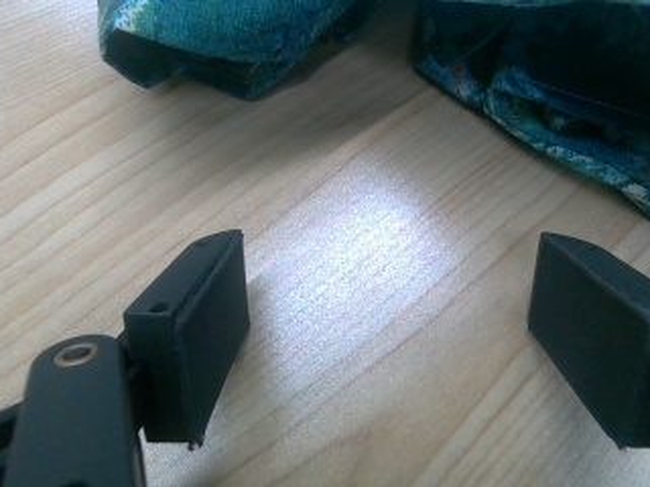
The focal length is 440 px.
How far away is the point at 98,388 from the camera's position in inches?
2.33

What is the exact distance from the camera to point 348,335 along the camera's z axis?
0.338 ft

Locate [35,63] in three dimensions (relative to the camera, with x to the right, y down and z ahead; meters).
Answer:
(-0.095, -0.059, 0.148)

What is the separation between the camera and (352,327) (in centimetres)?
10.4

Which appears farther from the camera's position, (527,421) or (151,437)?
(527,421)

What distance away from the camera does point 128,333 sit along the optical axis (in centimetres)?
6.6

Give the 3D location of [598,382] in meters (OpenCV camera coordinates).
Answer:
(0.045, 0.023, 0.070)

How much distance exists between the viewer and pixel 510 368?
9.7 cm

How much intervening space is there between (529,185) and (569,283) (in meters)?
0.050

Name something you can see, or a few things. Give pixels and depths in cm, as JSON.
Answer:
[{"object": "cloth", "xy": [569, 92], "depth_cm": 11.5}]

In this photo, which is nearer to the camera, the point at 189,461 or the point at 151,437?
the point at 151,437

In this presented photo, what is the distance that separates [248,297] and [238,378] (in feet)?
0.063

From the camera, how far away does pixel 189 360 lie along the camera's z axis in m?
0.067

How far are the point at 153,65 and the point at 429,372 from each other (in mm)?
107

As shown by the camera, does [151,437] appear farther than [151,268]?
No

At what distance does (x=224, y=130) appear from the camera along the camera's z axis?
0.434ft

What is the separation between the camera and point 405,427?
9.3 cm
